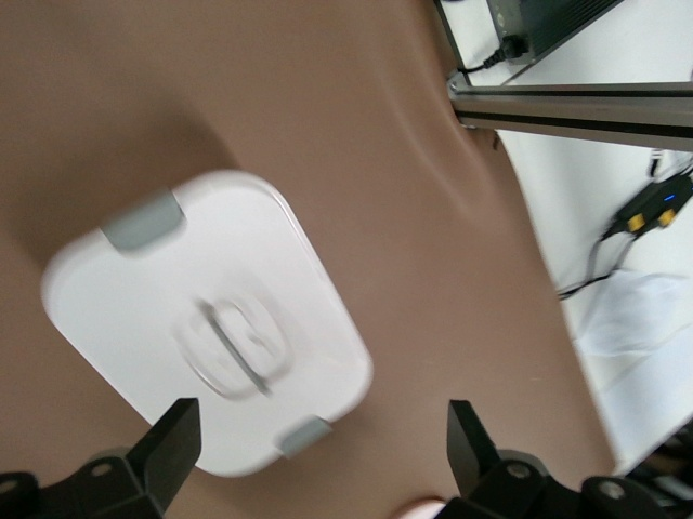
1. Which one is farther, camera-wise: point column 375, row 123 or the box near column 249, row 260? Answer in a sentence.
Comparing the box near column 249, row 260 and point column 375, row 123, the more distant object is point column 375, row 123.
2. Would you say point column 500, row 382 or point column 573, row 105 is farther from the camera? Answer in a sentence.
Between point column 500, row 382 and point column 573, row 105, the greater distance from the camera belongs to point column 500, row 382.
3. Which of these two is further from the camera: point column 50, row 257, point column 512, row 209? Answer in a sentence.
Ranking point column 50, row 257 and point column 512, row 209 by depth, the farther comes out as point column 512, row 209.
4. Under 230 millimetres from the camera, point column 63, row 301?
No
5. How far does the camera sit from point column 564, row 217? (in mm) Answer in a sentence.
The distance between the camera and point column 564, row 217 comes out to 749 millimetres.
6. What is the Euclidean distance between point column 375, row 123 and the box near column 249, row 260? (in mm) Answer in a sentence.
A straight line from point column 375, row 123 to the box near column 249, row 260 would be 277 millimetres long.
